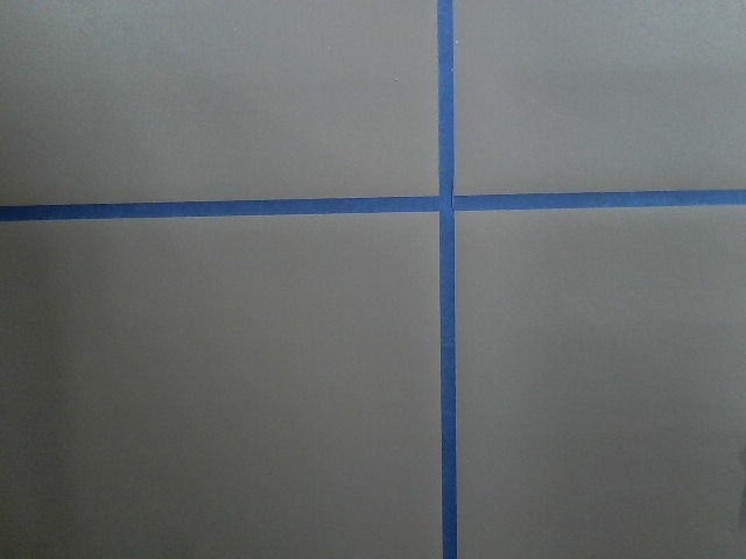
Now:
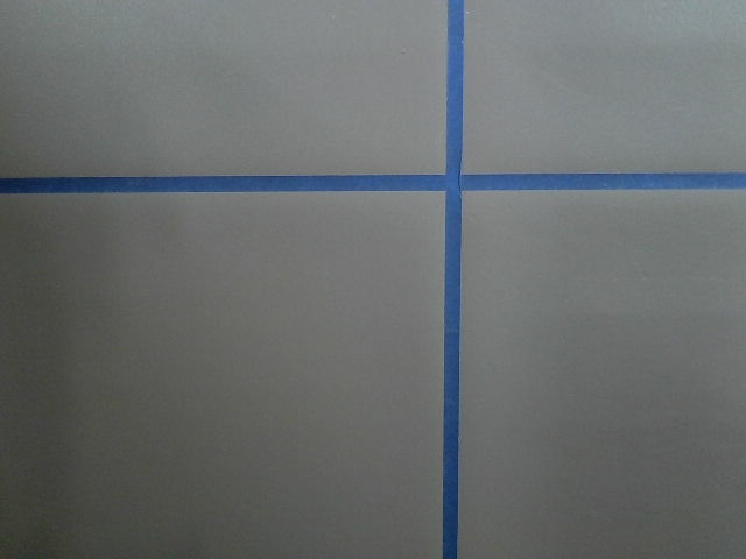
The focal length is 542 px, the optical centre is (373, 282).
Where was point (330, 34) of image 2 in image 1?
[325, 63]
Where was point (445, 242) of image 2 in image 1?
[440, 261]
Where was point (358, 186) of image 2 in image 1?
[355, 209]
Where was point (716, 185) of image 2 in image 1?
[697, 202]
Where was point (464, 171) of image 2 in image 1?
[456, 193]
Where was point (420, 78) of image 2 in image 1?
[412, 104]
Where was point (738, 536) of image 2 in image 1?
[725, 536]
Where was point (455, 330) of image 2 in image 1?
[450, 344]
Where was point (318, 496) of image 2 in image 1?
[322, 507]
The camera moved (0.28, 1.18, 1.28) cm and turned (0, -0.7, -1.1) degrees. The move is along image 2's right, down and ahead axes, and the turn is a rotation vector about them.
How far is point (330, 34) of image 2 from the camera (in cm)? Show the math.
Match in image 1: (325, 63)
Lens distortion: small
Corrected for the turn = (325, 63) rotated by (0, 0.7, 1.1) degrees = (336, 62)
Parallax in y = 62 − 34 = 28 px
Pixels from centre = 62 − 282 = -220 px
Depth = (focal length × move down − pixels from centre × move ahead) / parallax = (542 × 1.18 − (-220) × 1.28) / 28 = (639.56 − (-281.6)) / 28 = 921.16 / 28 = 32.9 cm
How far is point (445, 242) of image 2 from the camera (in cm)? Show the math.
Match in image 1: (440, 261)
Lens distortion: small
Corrected for the turn = (440, 261) rotated by (0, 0.7, 1.1) degrees = (447, 262)
Parallax in y = 262 − 242 = 20 px
Pixels from centre = 262 − 282 = -20 px
Depth = (focal length × move down − pixels from centre × move ahead) / parallax = (542 × 1.18 − (-20) × 1.28) / 20 = (639.56 − (-25.6)) / 20 = 665.16 / 20 = 33.3 cm
